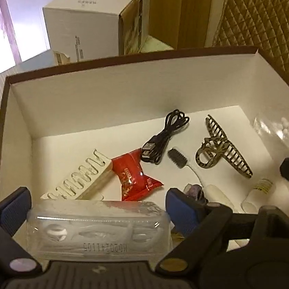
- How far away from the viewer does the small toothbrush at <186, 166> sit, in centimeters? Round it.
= 34
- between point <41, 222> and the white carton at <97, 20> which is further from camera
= white carton at <97, 20>
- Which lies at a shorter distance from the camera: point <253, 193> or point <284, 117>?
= point <284, 117>
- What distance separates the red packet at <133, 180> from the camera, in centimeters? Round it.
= 29
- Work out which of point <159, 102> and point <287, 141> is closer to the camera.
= point <287, 141>
